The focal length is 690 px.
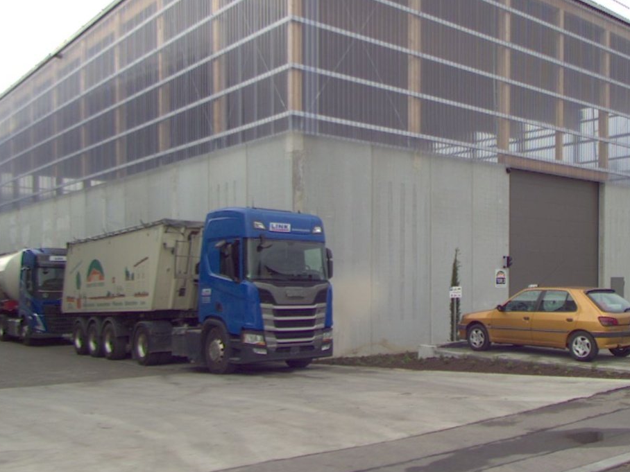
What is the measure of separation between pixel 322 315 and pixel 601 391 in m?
7.58

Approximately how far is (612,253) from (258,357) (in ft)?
61.5

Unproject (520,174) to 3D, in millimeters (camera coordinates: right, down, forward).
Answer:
(7429, -2164, 24530)

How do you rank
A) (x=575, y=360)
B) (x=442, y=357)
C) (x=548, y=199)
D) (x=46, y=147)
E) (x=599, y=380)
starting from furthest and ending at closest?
(x=46, y=147), (x=548, y=199), (x=442, y=357), (x=575, y=360), (x=599, y=380)

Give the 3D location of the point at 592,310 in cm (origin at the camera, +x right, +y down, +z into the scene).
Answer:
(522, 135, 1248)

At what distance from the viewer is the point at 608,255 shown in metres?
27.3

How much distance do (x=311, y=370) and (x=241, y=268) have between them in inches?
102

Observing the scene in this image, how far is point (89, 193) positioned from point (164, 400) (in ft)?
74.3

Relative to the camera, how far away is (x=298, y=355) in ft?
49.2

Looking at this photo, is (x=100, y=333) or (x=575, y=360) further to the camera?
(x=100, y=333)

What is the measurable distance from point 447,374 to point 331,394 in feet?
10.4

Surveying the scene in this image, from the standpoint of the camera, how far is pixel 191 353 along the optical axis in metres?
16.3

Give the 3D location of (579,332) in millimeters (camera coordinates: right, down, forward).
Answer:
(5035, 1762, 12614)

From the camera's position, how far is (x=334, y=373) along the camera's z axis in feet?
45.6

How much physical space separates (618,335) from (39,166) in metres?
32.0

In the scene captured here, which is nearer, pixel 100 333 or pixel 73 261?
pixel 100 333

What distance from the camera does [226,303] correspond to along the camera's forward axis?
15162 millimetres

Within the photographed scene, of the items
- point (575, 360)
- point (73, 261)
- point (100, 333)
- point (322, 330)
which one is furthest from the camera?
point (73, 261)

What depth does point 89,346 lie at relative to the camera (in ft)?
72.0

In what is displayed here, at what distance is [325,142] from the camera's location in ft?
62.4

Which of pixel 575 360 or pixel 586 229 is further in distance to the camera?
pixel 586 229

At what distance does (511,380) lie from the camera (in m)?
10.8

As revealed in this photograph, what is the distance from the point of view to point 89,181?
105 ft
